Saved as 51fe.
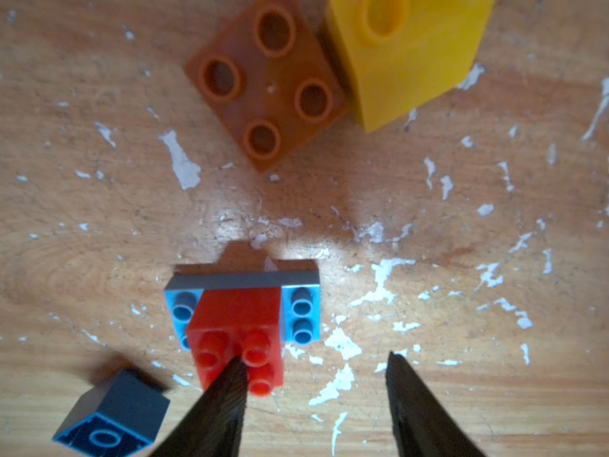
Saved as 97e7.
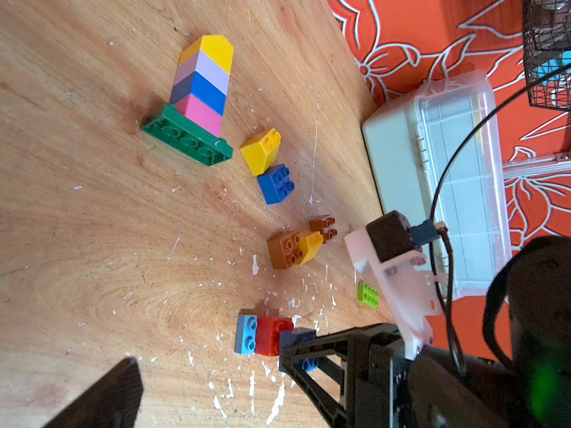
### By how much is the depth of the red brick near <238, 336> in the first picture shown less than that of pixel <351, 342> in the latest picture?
10.3cm

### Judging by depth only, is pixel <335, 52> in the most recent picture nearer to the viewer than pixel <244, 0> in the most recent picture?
no

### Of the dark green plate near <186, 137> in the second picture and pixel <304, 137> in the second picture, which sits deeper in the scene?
pixel <304, 137> in the second picture

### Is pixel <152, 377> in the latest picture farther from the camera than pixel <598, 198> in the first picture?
yes

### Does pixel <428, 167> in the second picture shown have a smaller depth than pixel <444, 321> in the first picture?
no

